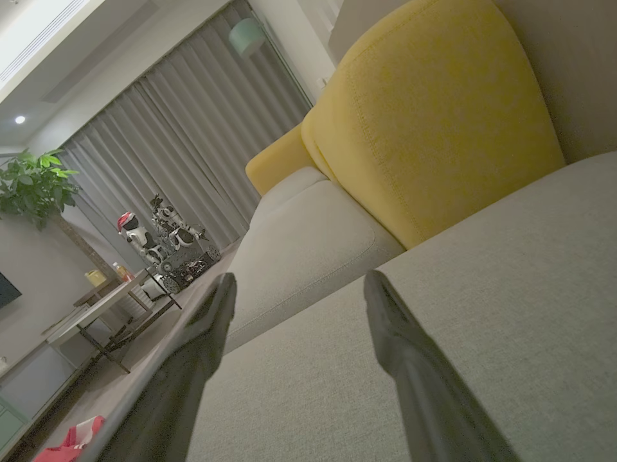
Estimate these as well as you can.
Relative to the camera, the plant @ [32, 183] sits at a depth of 2.8 meters.
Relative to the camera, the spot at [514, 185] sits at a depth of 0.6 meters.
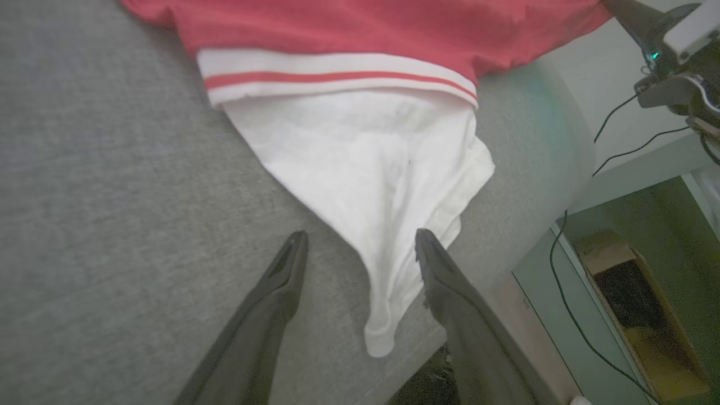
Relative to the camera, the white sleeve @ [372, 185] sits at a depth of 0.1 meters.
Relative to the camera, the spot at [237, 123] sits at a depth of 0.1 meters.
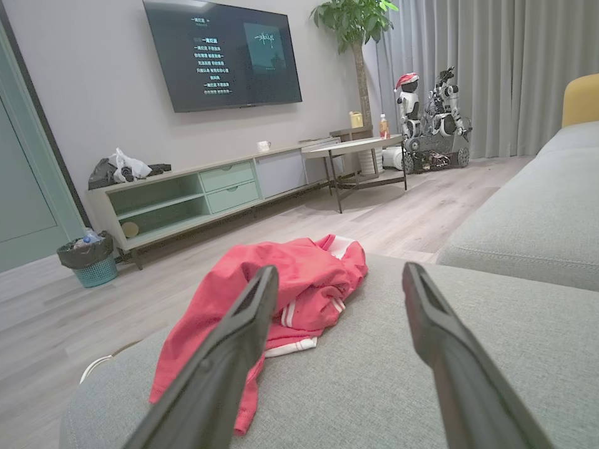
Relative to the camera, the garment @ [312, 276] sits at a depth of 0.4 meters.
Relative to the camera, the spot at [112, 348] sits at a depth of 1.2 meters.
